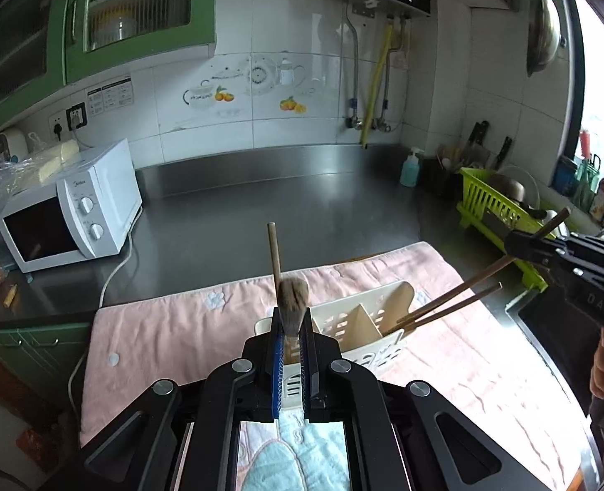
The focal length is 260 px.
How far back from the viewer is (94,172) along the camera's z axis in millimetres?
423

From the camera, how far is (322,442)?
26.0 centimetres

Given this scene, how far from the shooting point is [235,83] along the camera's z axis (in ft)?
2.350

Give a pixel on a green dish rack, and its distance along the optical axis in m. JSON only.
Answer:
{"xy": [495, 206], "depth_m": 0.584}

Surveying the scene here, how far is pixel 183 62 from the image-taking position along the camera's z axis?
0.605m

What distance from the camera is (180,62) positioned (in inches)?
23.64

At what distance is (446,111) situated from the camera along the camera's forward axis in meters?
0.840

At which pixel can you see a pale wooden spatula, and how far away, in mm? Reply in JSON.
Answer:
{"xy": [399, 302], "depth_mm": 314}

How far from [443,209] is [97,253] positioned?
110.0cm

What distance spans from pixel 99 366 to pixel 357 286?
508 millimetres

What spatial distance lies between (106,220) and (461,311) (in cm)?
82.0

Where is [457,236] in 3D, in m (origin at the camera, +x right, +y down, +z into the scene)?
(0.478, -0.028, 0.685)

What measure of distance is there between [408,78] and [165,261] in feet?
3.669

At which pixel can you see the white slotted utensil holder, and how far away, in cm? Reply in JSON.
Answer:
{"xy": [358, 335], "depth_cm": 31.2}

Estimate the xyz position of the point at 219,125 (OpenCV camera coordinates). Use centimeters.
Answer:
(-28.2, -41.7, 78.5)

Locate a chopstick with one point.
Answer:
(274, 256)

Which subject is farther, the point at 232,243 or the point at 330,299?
the point at 232,243

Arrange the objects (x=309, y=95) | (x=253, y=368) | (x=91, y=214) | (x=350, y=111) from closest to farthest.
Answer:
(x=253, y=368)
(x=91, y=214)
(x=309, y=95)
(x=350, y=111)

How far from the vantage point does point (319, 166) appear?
3.236ft

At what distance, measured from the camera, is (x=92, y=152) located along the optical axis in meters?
0.526

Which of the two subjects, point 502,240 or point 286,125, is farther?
point 286,125

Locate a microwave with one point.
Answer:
[71, 214]
